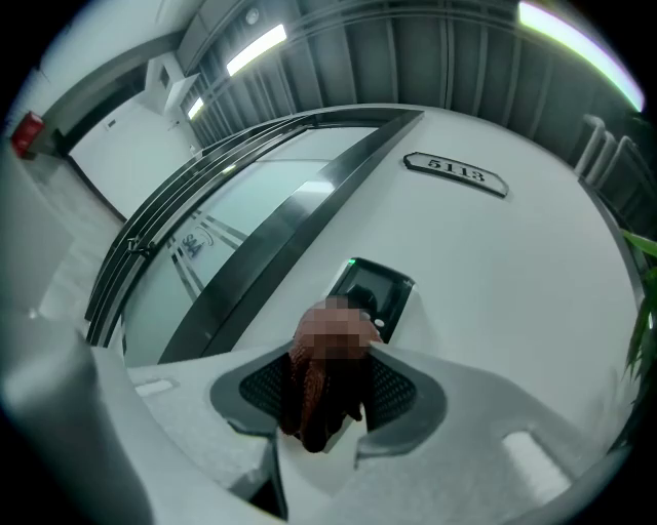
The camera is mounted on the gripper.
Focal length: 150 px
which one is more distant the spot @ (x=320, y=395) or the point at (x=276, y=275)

The point at (x=276, y=275) is the more distant one.

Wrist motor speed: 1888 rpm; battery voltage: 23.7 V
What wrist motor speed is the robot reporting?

The wrist motor speed is 1888 rpm.

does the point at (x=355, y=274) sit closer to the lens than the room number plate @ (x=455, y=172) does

Yes

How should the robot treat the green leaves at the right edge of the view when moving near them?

Avoid bumping or bending them

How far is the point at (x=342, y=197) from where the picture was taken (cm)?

Roughly 26 cm from the viewpoint.

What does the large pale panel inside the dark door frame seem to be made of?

Frosted glass

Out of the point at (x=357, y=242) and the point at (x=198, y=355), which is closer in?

It looks like the point at (x=198, y=355) is nearer.

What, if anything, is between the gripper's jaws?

A brown object with a textured surface is between the jaws.

